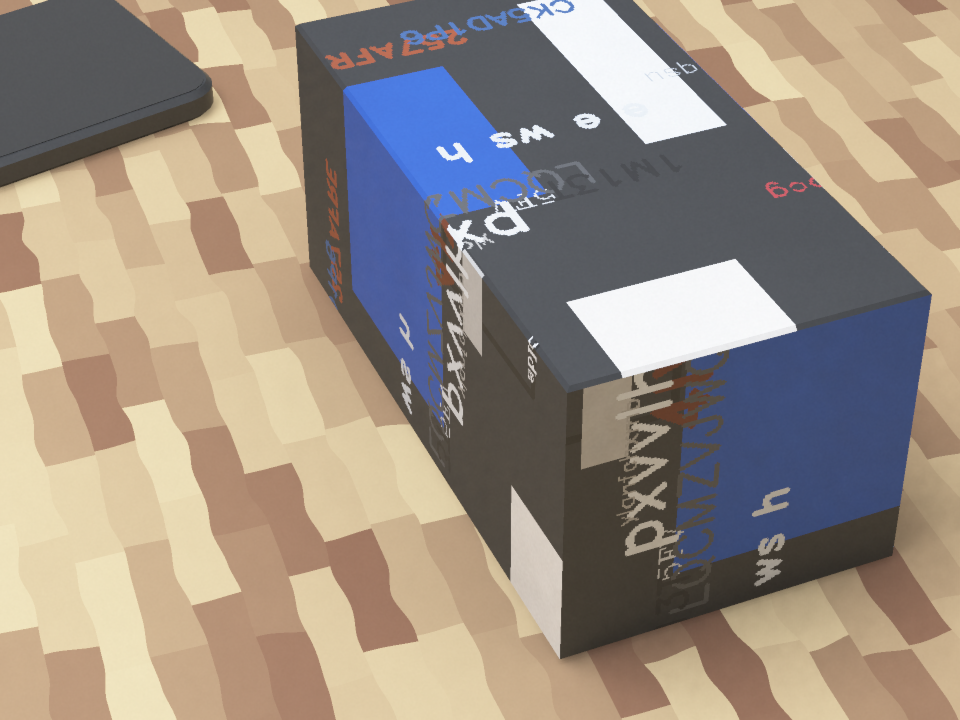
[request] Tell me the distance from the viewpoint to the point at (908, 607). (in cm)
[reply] 42.0 centimetres
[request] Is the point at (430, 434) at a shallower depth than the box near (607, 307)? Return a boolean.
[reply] false
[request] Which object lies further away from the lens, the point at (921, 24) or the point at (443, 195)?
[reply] the point at (921, 24)
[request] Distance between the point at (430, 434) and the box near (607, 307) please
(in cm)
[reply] 7.6 centimetres
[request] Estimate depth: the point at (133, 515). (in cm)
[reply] 44.1 centimetres
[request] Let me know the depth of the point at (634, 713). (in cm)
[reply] 39.8 centimetres
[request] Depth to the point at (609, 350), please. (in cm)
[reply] 37.7 centimetres
